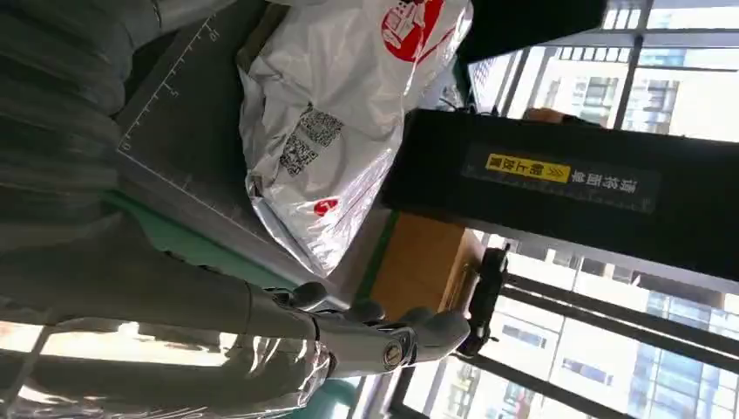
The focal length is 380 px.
Along the camera's viewing axis, the QR code @ (296,157) is 27.3 centimetres out.
The width of the QR code @ (296,157) is 2.3 centimetres.
Looking through the camera, the bag @ (355,54) is about 27.8 centimetres away.
